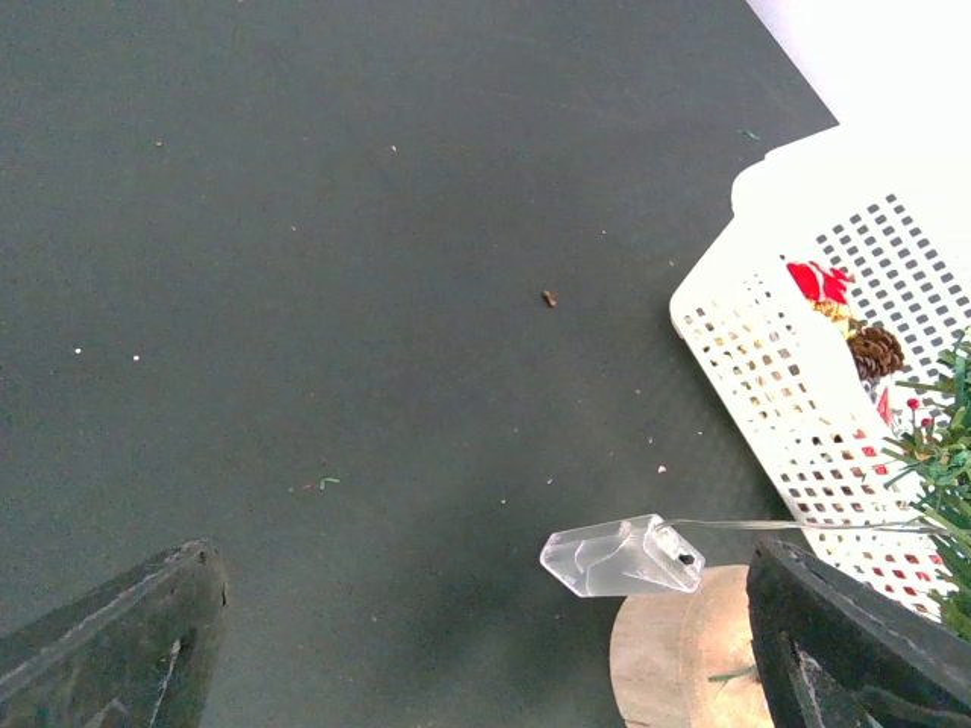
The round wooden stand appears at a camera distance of 260mm.
